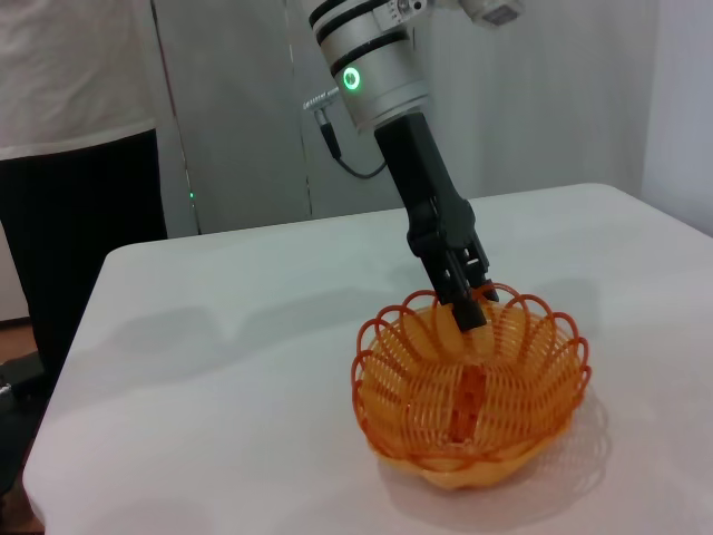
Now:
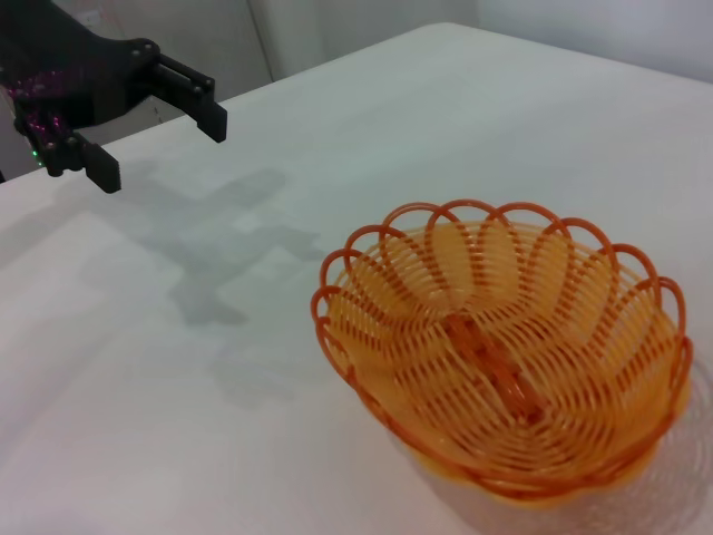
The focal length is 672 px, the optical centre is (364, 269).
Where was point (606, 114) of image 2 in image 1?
out of view
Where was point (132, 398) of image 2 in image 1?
[229, 493]
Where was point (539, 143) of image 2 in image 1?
[682, 340]
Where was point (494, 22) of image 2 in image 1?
[655, 196]
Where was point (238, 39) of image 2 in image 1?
hidden
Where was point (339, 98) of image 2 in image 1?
[485, 235]
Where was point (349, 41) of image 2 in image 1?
[501, 168]
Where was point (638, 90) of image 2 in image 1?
out of view
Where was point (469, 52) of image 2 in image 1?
[624, 221]
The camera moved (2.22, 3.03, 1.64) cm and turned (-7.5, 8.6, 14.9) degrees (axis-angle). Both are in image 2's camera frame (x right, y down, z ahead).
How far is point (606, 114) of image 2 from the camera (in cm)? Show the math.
Match in image 1: out of view, so can't triangulate
Estimated depth ≈ 55.5 cm
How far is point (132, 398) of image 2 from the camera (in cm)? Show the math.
Match in image 1: (229, 493)
Lens distortion: small
Corrected for the turn = (229, 493) rotated by (7.5, -8.6, -14.9) degrees = (180, 445)
Disparity in x = 180 - 132 = 48 px
Pixels from centre = 180 - 364 = -184 px
Depth = (focal length · move right - pixels from centre · move ahead) / disparity = (672 · 2.22 - (-184) · 1.64) / 48 = (1491.84 - (-301.76)) / 48 = 1793.6 / 48 = 37.4 cm
